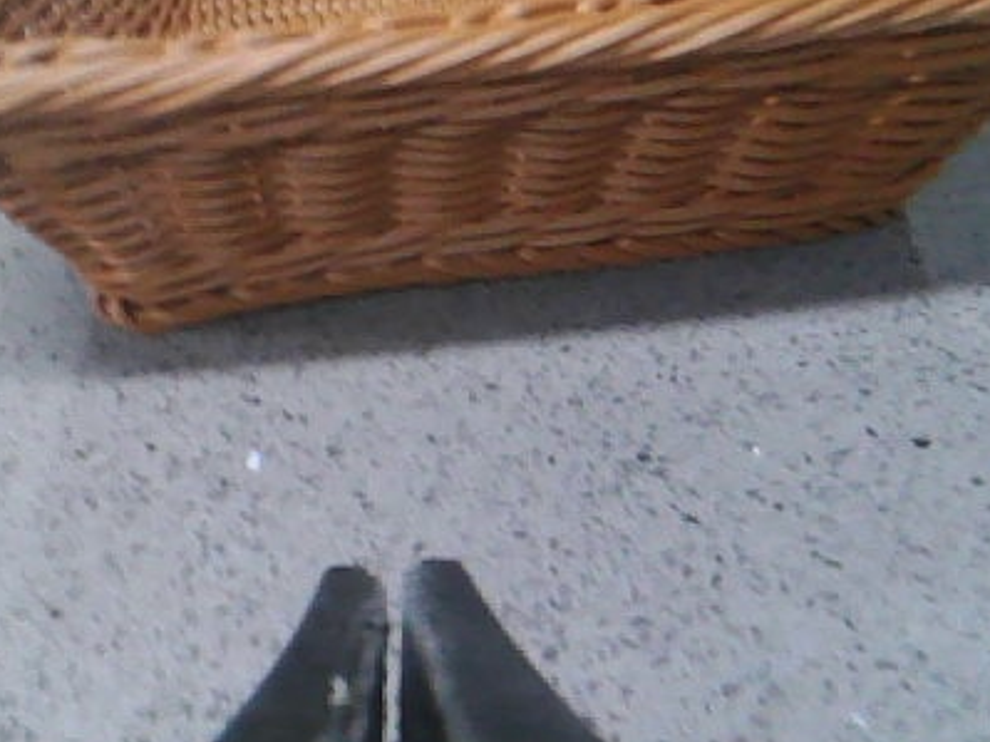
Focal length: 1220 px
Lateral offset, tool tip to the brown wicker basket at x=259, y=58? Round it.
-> 2 cm to the left
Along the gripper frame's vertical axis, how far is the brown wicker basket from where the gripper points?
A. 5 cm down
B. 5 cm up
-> B. 5 cm up
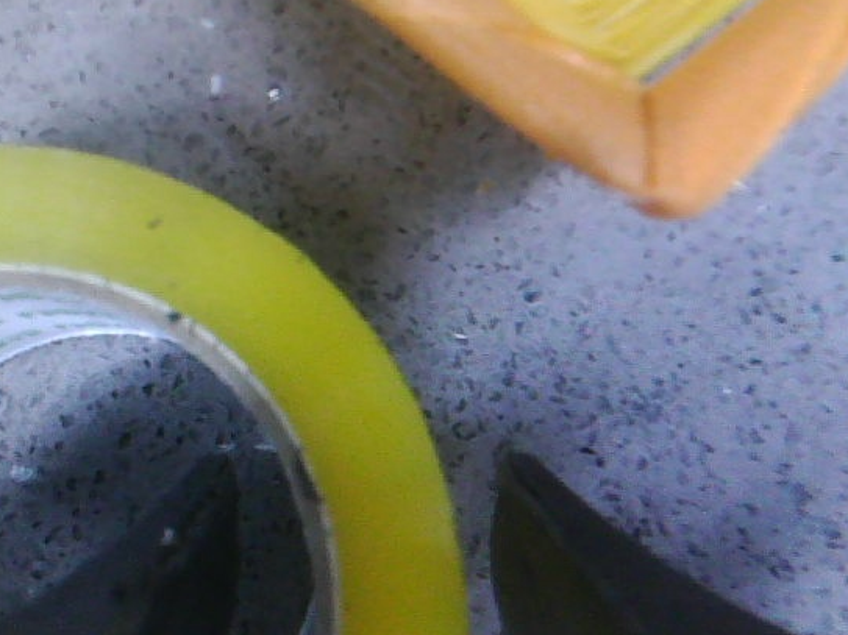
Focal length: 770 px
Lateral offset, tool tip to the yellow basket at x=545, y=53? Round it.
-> 2 cm to the right
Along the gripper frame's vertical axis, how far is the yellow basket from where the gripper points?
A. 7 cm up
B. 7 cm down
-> A. 7 cm up
